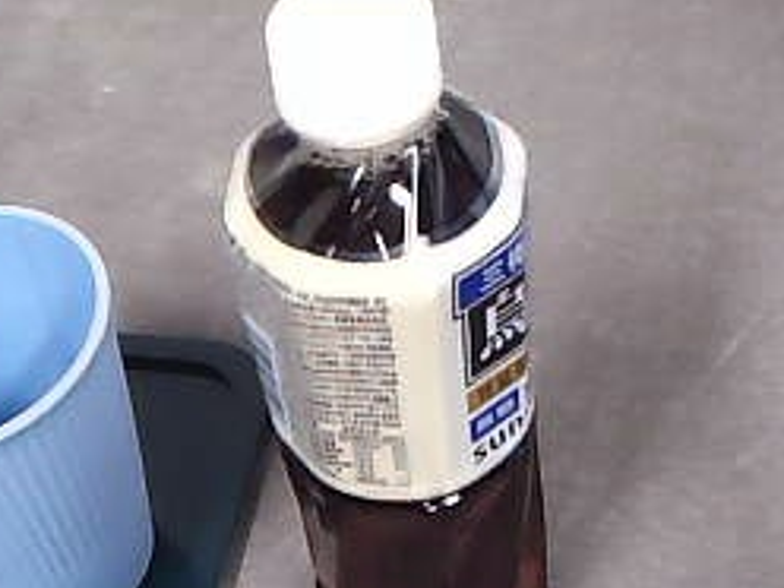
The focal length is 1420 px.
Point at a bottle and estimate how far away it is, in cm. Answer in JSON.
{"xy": [371, 216], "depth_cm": 26.1}
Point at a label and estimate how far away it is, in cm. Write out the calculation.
Pixel: (393, 365)
Edges: (248, 330), (525, 305)
Size in the image = sqrt((525 - 248)^2 + (330 - 305)^2) = 278 px
Real size ≈ 5.6 cm
Depth = focal length * real size / size in the image = 1420 * 5.6 / 278 = 28.6 cm
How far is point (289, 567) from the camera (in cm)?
41.6
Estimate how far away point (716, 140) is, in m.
0.503
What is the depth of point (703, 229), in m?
0.478
